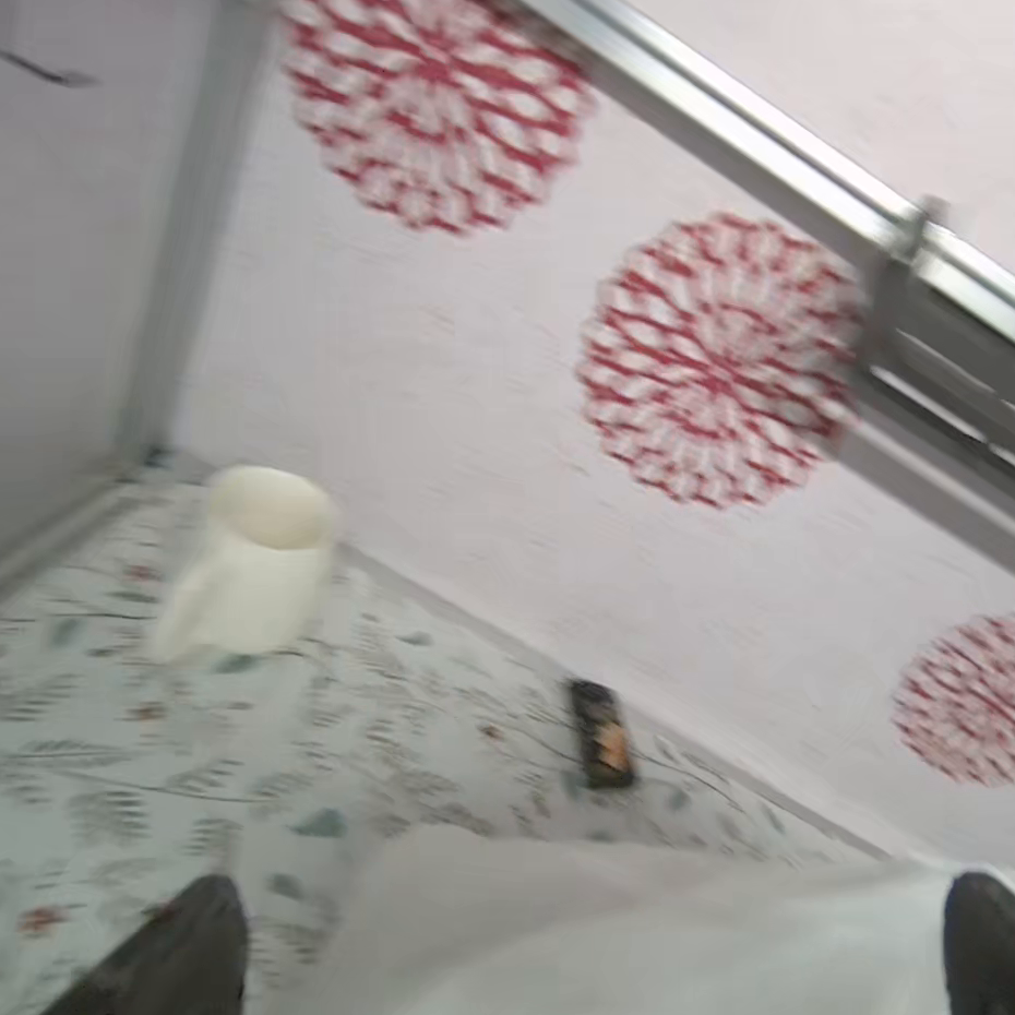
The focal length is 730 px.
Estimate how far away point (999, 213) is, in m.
0.48
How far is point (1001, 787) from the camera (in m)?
0.69
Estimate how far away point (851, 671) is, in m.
0.65
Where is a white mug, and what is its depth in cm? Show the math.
Location: (245, 597)
Edge pixels: (195, 555), (318, 603)
Span in pixels = √((318 - 195)² + (603 - 555)²) = 132 px
Real span ≈ 8.2 cm
Depth = focal length × real span / span in pixels = 730 × 8.2 / 132 = 45.3 cm
